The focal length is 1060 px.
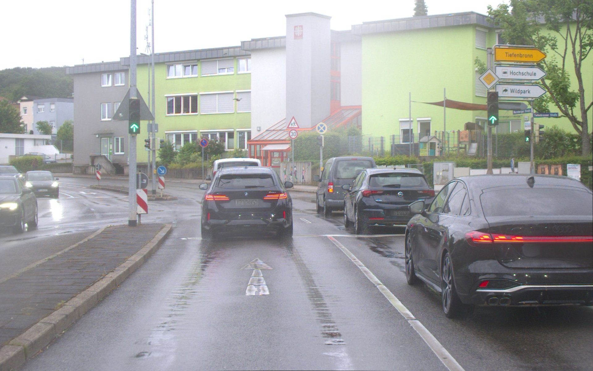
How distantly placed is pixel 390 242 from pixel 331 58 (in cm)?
5610

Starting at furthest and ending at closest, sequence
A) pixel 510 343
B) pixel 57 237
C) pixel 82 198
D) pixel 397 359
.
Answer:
1. pixel 82 198
2. pixel 57 237
3. pixel 510 343
4. pixel 397 359

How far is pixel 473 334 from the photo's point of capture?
9619mm

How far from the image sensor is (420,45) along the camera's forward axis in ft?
240

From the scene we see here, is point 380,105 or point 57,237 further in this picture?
point 380,105

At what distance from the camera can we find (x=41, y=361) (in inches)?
315

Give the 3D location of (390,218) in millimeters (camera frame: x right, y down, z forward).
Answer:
(2018, 765, 22207)

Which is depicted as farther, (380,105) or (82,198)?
(380,105)

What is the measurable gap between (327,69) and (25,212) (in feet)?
172

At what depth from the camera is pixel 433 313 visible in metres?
10.8

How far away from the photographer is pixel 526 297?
31.0ft

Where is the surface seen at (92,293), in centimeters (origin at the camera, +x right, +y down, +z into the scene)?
(-216, 119, 1132)

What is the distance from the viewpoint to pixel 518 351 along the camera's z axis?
366 inches

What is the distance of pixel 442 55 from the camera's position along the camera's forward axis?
72205mm

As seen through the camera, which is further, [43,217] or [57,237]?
[43,217]

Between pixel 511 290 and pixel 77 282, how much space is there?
5.22 metres

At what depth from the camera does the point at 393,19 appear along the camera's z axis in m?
74.4

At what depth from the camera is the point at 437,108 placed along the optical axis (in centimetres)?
7250

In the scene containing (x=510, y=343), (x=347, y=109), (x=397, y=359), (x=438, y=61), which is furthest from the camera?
(x=347, y=109)

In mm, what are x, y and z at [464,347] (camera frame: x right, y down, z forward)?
(1433, 1393, 8930)

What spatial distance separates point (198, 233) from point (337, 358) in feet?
49.9

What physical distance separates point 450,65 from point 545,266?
63441 mm

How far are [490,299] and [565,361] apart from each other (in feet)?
2.75
